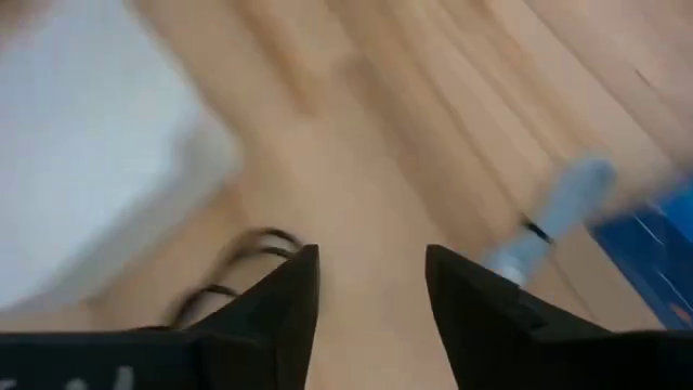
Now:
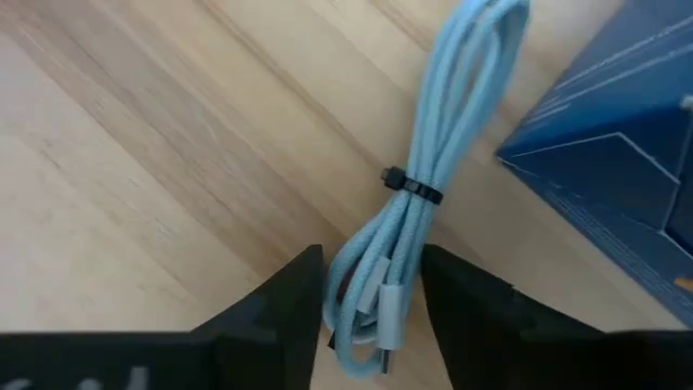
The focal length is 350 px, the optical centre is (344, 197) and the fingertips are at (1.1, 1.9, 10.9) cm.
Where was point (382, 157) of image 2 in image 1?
[520, 204]
